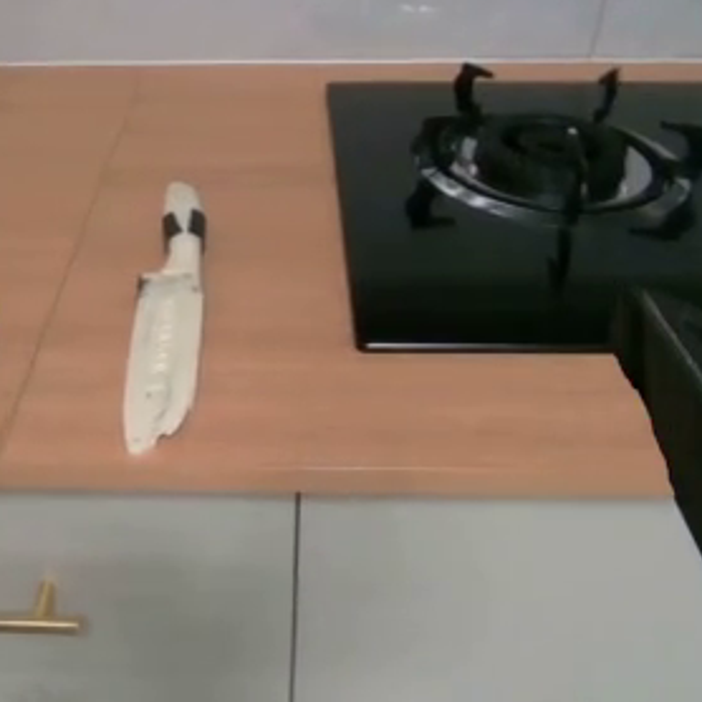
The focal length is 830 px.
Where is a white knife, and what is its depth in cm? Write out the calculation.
Position in the image: (167, 324)
Edges: (137, 315), (199, 324)
Apparent span = sqrt((199 - 137)**2 + (324 - 315)**2) = 63 px
True span ~ 3.7 cm
Depth = focal length * true span / apparent span = 830 * 3.7 / 63 = 48.7 cm
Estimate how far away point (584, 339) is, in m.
0.483
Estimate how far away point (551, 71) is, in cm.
85.9
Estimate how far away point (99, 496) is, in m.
0.476
